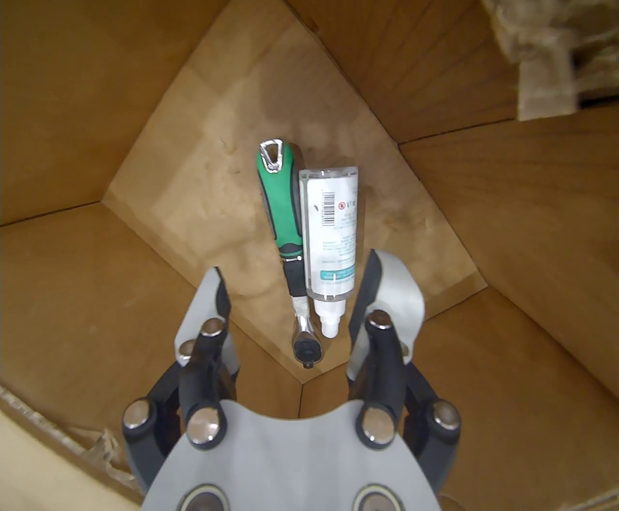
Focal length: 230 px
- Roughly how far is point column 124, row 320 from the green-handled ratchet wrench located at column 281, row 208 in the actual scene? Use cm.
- The distance is about 14.4 centimetres.
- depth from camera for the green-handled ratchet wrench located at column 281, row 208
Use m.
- Close to 0.171 metres.
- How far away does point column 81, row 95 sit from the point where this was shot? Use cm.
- That's 11.5 centimetres.
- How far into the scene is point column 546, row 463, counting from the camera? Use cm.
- About 10.6 centimetres from the camera.
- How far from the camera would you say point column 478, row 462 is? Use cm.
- Somewhere near 12.6 centimetres.
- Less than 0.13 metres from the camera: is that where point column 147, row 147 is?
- No.
